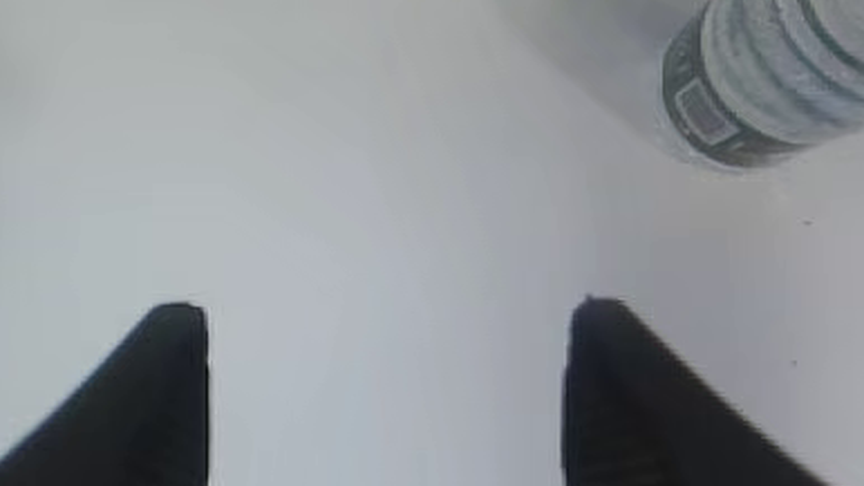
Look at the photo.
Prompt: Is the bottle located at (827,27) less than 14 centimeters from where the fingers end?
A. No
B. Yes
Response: A. No

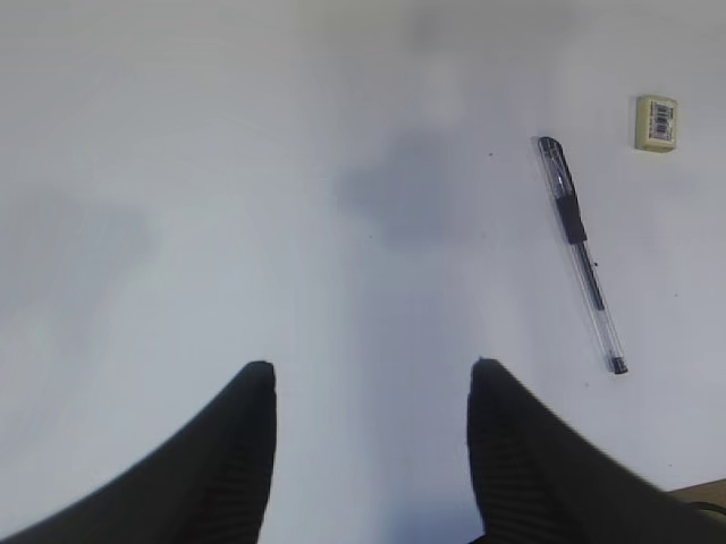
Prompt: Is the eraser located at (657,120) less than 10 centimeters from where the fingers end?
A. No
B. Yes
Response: A. No

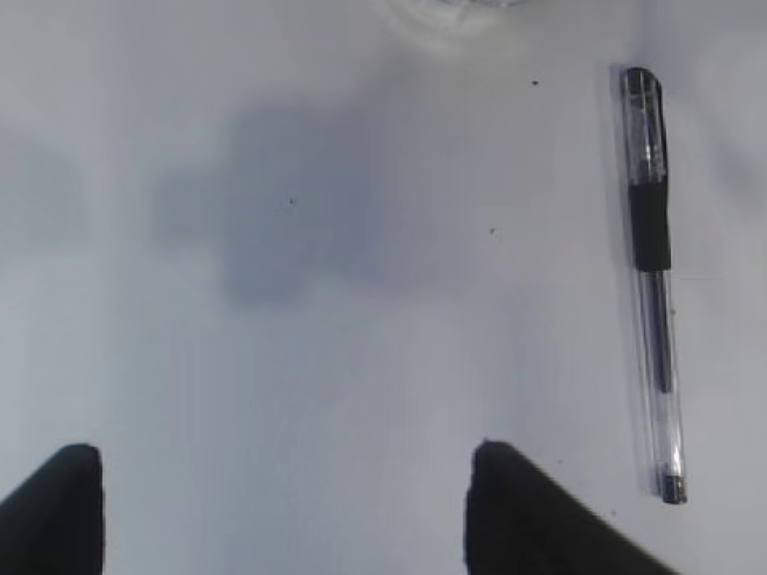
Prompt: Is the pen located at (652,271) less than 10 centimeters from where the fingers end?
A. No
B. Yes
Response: A. No

